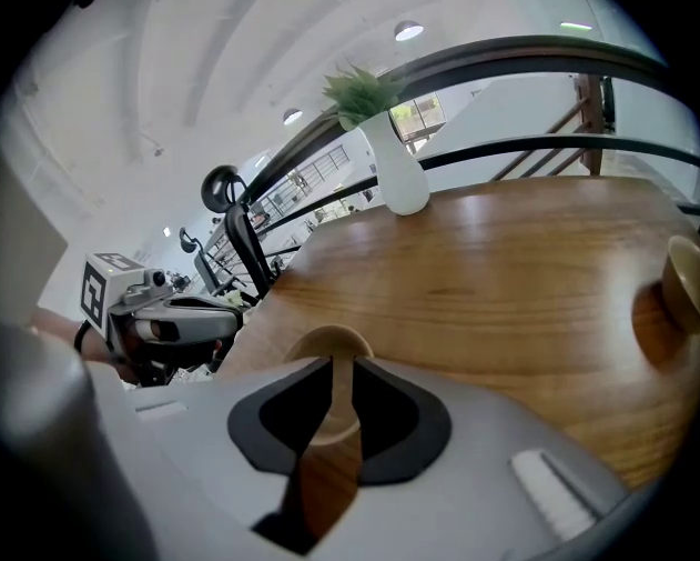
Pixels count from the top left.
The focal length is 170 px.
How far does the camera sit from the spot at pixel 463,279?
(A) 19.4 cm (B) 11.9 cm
A

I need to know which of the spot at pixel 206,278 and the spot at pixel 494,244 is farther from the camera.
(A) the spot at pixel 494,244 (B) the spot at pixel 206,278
B

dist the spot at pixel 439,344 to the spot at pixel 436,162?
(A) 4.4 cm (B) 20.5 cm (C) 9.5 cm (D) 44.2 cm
D

